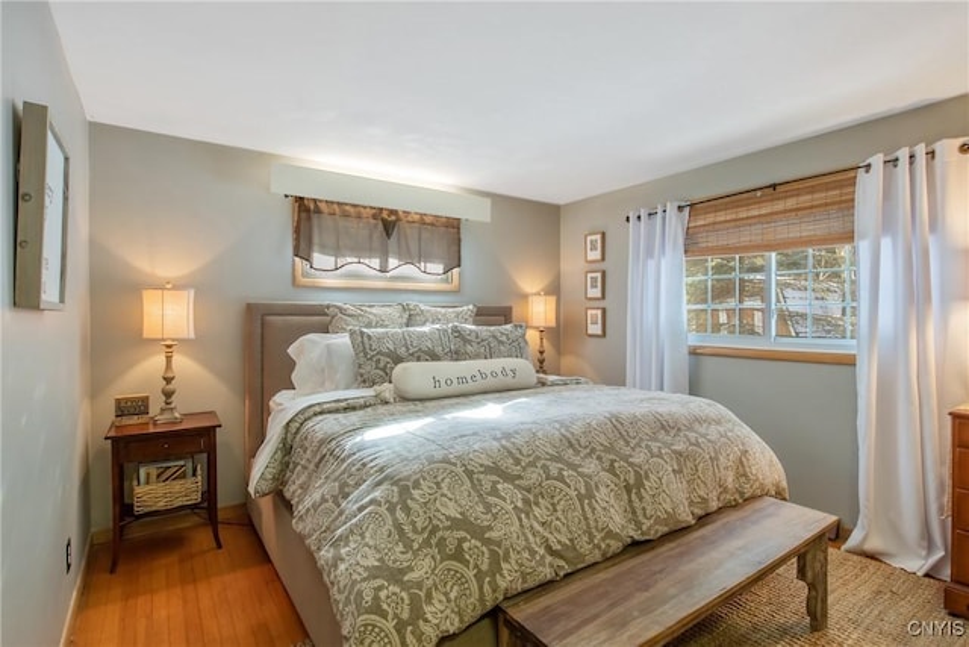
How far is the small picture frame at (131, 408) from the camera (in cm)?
258.6
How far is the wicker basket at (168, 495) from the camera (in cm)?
241.0
